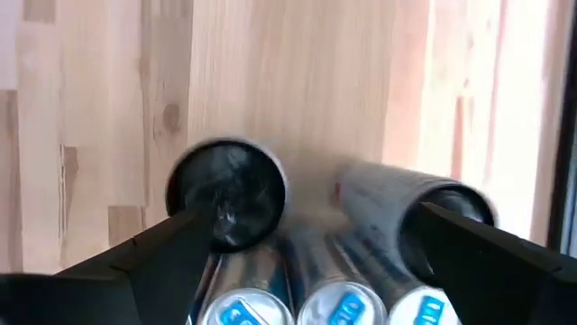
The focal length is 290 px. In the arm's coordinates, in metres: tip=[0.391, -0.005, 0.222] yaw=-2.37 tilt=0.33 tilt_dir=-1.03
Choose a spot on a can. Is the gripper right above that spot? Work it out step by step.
Can: at (247, 299)
Where the gripper would land: (290, 173)
Gap right in the image ≈ -0.032 m
Gap up in the image ≈ -0.060 m
Image right, in the arm's axes = (cos(yaw), sin(yaw)) = (cos(-2.37), sin(-2.37)) = (-0.717, -0.697)
Image up, in the arm's axes = (-sin(yaw), cos(yaw)) = (0.697, -0.717)
Move = gap right * image right + gap up * image up = -0.032 * (-0.717, -0.697) + (-0.060) * (0.697, -0.717) = (-0.019, 0.065) m
Target = tip + move = (0.391, -0.005) + (-0.019, 0.065) = (0.372, 0.060) m
Length of the move = sqrt((-0.019)^2 + 0.065^2) = 0.068 m
Lined up (within 0.02 m)? 0.068 >= 0.02, so no
